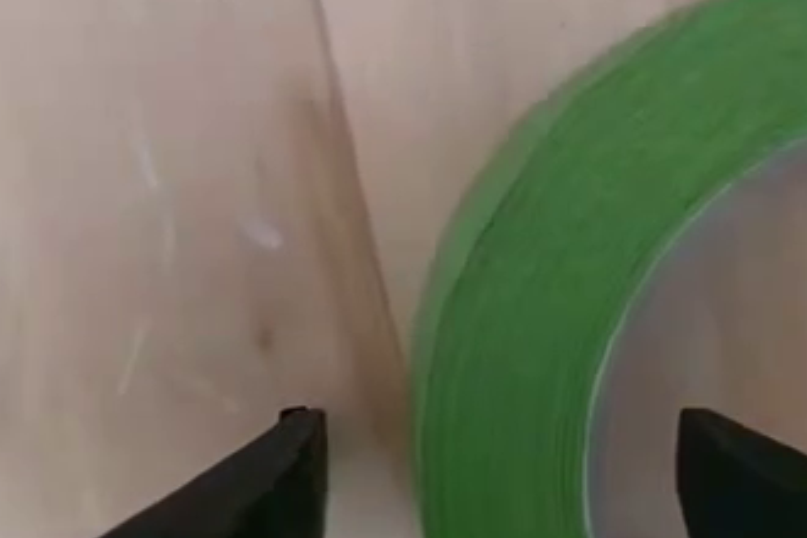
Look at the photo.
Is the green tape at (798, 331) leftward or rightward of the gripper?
Right, I think.
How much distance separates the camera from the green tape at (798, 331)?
About 12.0 centimetres.
